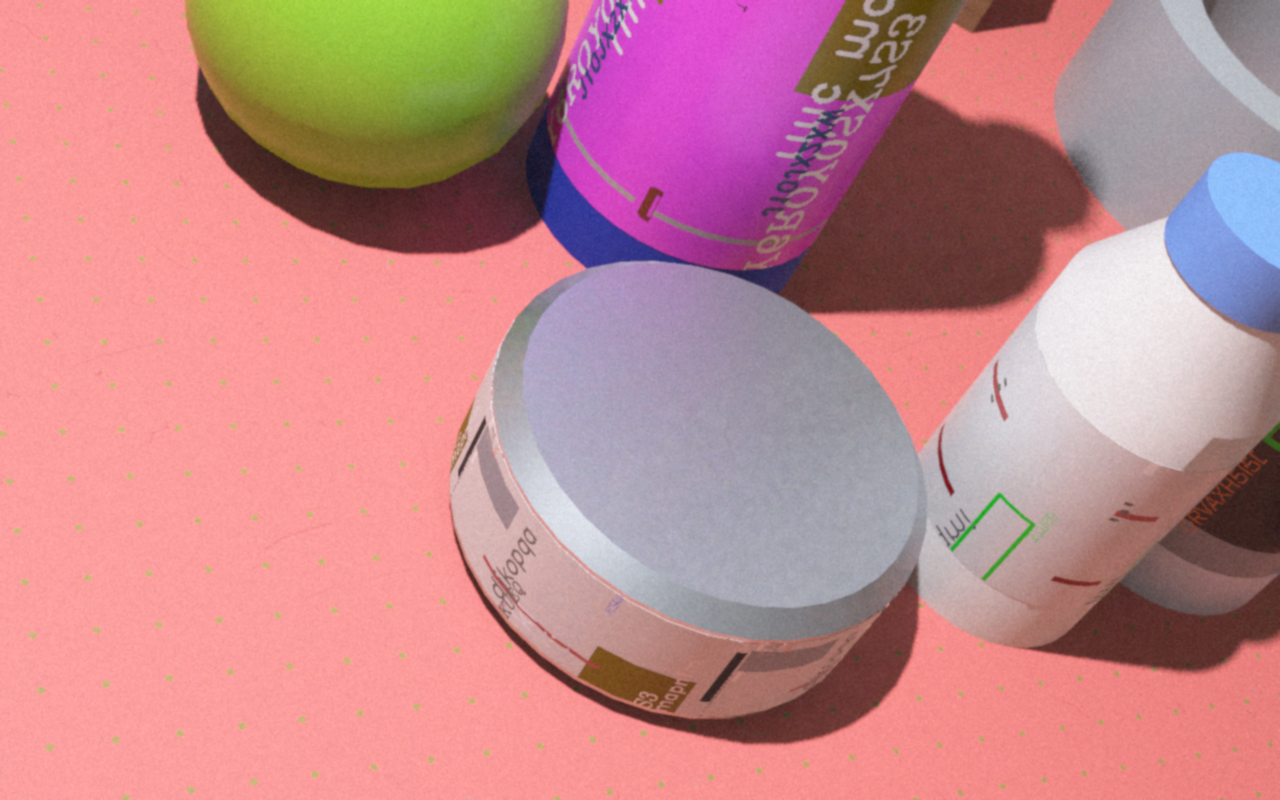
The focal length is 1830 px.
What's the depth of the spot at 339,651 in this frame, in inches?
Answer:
12.3 inches
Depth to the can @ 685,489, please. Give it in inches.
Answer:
12.4 inches
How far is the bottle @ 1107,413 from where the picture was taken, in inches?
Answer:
12.7 inches
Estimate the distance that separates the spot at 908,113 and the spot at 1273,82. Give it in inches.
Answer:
5.0 inches
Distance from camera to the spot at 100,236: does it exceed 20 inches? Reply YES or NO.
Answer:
NO
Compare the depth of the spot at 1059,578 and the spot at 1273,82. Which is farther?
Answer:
the spot at 1273,82
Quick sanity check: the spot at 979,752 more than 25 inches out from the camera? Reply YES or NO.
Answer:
NO
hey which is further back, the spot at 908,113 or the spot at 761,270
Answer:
the spot at 908,113
